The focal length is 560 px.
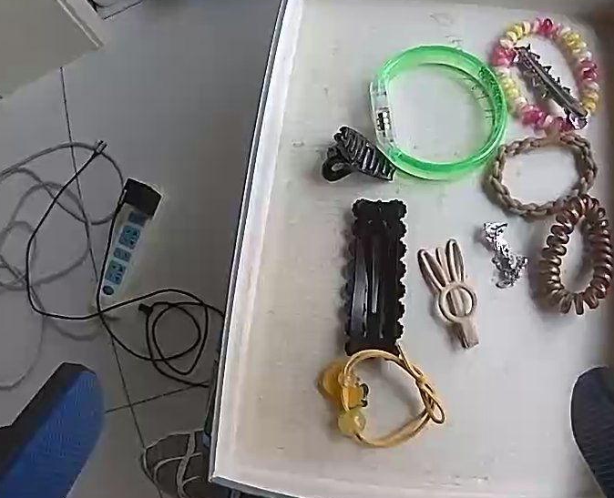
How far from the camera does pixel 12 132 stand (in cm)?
103.3

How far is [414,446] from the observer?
272mm

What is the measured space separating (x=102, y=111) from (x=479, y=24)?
86.5 cm

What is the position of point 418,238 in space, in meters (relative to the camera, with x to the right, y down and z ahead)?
(0.059, -0.005, 0.292)

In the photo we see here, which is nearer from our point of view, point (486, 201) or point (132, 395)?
point (486, 201)

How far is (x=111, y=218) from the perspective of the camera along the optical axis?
95.2cm

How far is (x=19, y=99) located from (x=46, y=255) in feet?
1.175

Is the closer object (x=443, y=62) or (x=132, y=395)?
(x=443, y=62)

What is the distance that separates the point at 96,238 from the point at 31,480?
3.058ft

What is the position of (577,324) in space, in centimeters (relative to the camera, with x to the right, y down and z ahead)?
(14.1, 4.2, 26.9)

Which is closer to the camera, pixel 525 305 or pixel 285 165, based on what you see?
pixel 525 305

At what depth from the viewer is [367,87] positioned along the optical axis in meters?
0.314

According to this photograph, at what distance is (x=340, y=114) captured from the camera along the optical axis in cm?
31.4

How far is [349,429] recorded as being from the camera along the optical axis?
10.74 inches

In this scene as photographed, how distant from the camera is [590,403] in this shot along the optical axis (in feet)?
0.314

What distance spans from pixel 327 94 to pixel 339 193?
0.202 ft

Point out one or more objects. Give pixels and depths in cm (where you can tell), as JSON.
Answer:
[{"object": "black scalloped snap clip", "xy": [377, 279], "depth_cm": 28.6}, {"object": "small silver trinket", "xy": [503, 256], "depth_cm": 28.1}, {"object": "green translucent bangle", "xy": [439, 113]}, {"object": "beige bunny-shaped clip", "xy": [448, 292], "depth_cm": 28.2}, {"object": "braided brown hair tie", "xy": [544, 174]}, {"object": "pink-and-yellow coil hair tie", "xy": [590, 81]}]

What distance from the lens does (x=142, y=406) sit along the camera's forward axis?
0.880 metres
